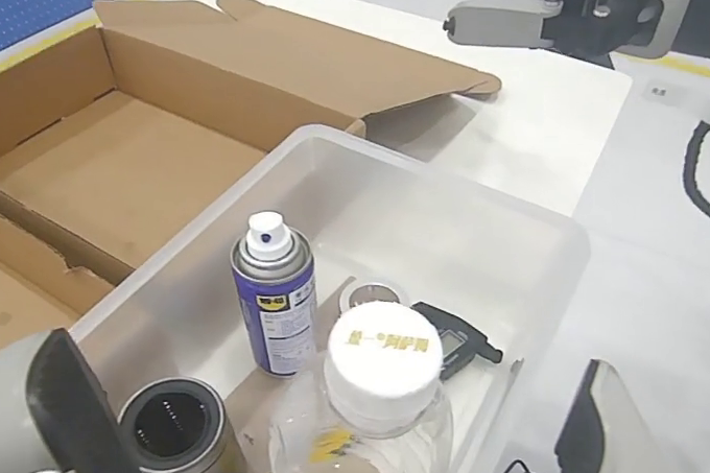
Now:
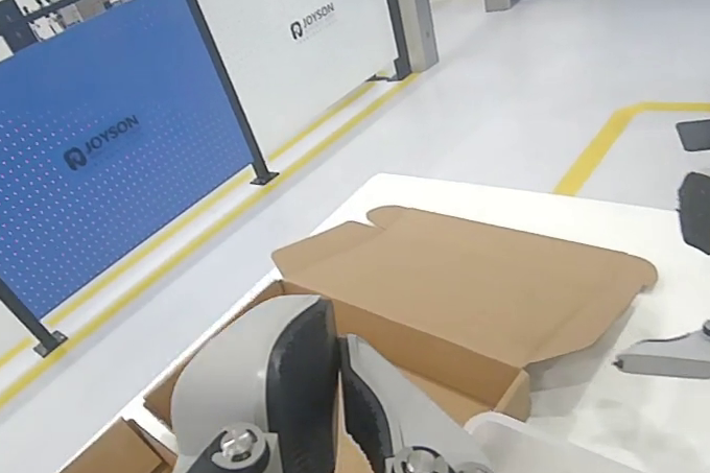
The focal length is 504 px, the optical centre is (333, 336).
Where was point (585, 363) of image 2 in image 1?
[424, 149]
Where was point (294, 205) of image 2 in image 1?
hidden
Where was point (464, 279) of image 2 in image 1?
[313, 60]
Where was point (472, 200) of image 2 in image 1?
[334, 9]
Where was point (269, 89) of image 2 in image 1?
out of view
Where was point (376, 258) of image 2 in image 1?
[221, 34]
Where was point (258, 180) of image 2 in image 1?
hidden
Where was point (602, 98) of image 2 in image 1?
hidden
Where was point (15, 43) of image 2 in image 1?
out of view
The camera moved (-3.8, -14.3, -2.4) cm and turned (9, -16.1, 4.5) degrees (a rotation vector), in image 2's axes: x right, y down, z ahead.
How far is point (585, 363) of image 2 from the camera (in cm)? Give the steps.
In image 1: (424, 149)
Lens distortion: small
Corrected for the turn = (424, 149) rotated by (-9, 16.1, -4.5) degrees = (561, 210)
Disparity in y = 210 - 363 = -153 px
Pixels from centre = 210 - 336 = -126 px
Depth = (focal length * move down - pixels from centre * move ahead) / disparity = (504 * (-14.3) - (-126) * (-2.4)) / (-153) = (-7207.2 - 302.4) / (-153) = -7509.6 / (-153) = 49.1 cm
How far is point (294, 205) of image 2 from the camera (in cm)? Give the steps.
In image 1: hidden, so can't triangulate
Depth ~ 249.0 cm
